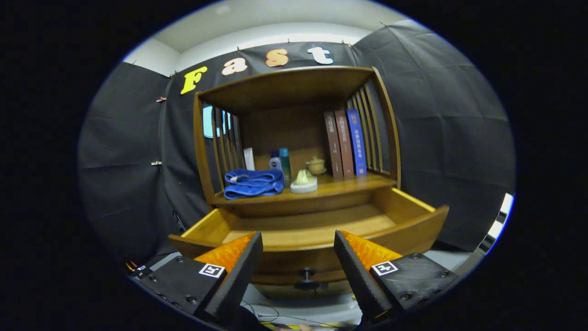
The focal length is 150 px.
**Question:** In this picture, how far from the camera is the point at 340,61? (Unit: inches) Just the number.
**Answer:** 38.9

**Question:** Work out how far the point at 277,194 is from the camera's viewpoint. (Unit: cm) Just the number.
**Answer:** 41.3

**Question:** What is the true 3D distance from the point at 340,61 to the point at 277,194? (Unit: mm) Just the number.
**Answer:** 1365

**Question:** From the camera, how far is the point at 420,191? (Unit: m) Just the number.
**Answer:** 0.704

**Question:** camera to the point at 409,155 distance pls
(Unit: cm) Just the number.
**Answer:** 77.0

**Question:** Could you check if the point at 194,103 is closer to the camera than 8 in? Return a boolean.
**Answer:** false

